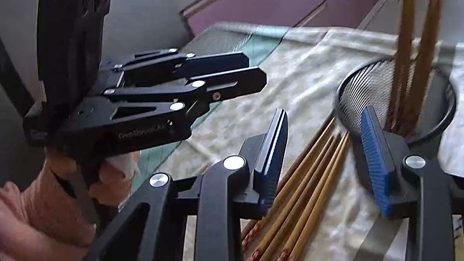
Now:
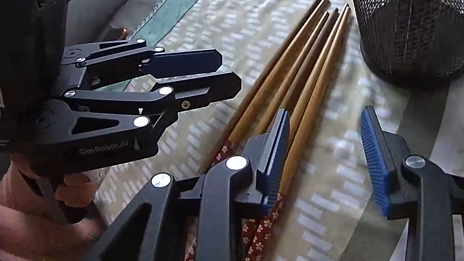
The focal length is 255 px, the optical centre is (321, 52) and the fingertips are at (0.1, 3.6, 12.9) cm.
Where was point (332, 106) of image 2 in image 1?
[331, 206]
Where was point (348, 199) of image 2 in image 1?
out of view
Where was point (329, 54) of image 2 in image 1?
[332, 170]
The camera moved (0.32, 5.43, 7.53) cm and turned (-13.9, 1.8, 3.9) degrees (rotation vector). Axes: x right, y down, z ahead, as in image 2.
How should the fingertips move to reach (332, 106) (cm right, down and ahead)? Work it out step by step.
In image 1: (331, 206)
Lens distortion: too large to triangulate
Depth ≈ 15.3 cm
Right of the camera = (x - centre x) · depth / focal length = (332 - 321) · 15.3 / 255 = 0.7 cm
Down from the camera = (y - centre y) · depth / focal length = (106 - 52) · 15.3 / 255 = 3.2 cm
Offset = (right, down, depth) - fingertips = (0.7, 3.2, 15.3) - (0.1, 3.6, 12.9) = (0.6, -0.4, 2.4) cm
Is that point where the fingertips would close? no
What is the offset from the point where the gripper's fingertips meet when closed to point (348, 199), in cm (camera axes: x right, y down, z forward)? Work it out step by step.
In image 1: out of view, so can't triangulate
Depth ≈ 11.4 cm
Right of the camera ≈ 1.4 cm
Down from the camera ≈ 7.4 cm
Offset = (right, down, depth) - fingertips = (1.4, 7.4, 11.4) - (0.1, 3.6, 12.9) = (1.3, 3.8, -1.5) cm
Is that point where the fingertips would close? no
